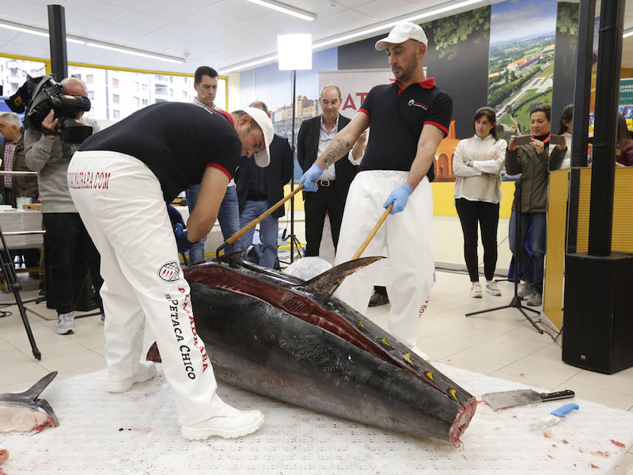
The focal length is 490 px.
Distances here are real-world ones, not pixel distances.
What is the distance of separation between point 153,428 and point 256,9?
784cm

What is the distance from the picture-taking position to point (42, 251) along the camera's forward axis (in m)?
4.85

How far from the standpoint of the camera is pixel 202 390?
179 cm

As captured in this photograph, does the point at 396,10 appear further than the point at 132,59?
No

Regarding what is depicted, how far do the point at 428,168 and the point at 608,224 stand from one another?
3.96ft

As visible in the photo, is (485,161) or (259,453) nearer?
(259,453)

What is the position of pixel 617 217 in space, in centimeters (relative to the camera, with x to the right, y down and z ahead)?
(201, -14, 335)

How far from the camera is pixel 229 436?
1.81 meters

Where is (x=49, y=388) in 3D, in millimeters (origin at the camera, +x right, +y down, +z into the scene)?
(-1277, 720, 2307)

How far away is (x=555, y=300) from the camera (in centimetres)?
360

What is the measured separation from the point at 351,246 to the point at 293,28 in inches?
301

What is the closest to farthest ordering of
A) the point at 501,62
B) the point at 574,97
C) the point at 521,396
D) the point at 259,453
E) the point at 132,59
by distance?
the point at 259,453
the point at 521,396
the point at 574,97
the point at 501,62
the point at 132,59

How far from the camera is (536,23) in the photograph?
7017 millimetres

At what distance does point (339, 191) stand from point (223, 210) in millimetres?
1054

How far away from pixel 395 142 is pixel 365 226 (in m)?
0.49

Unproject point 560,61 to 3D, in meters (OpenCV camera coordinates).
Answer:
(2.17, -1.57, 4.44)

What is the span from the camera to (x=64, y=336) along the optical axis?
3482 millimetres

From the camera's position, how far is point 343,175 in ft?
14.6

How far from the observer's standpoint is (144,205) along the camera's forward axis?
1839mm

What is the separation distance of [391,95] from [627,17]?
6.30 feet

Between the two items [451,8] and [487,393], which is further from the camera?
[451,8]

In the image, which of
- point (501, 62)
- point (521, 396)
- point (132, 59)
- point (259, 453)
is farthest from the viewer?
point (132, 59)

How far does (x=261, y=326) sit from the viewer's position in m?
1.99
